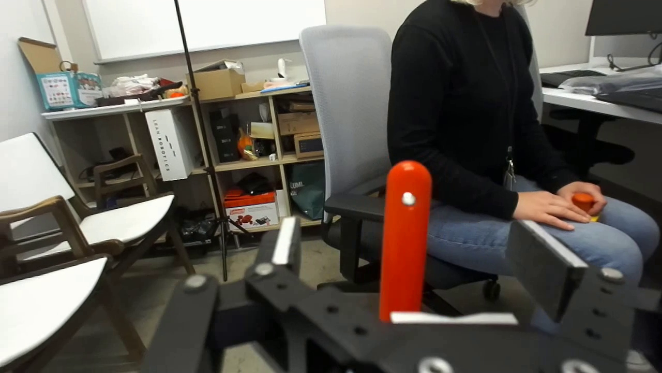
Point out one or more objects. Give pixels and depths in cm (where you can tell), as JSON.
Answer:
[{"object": "spoon", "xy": [406, 243]}, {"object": "person", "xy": [455, 103], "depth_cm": 90.9}]

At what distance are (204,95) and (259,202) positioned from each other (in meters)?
0.68

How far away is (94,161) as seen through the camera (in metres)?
2.30

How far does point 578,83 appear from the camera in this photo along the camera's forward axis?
1220 millimetres

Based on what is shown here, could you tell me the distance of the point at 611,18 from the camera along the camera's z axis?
159.4 cm

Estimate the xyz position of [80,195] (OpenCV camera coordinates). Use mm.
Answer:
(-1358, 50, 2061)

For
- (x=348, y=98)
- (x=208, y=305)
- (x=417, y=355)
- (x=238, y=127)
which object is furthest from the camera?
(x=238, y=127)

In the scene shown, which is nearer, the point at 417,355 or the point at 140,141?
the point at 417,355

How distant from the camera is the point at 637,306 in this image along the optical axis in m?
0.11

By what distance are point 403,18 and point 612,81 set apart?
48.36 inches

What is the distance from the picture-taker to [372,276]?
3.822 ft

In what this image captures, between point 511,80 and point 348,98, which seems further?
point 348,98

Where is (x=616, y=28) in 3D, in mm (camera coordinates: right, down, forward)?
(1199, -661, 1591)

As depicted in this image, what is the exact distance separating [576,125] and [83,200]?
2398 millimetres

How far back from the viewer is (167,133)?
6.163 ft

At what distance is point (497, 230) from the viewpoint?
2.910ft

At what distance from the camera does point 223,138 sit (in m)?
2.05

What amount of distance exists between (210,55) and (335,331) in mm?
2303
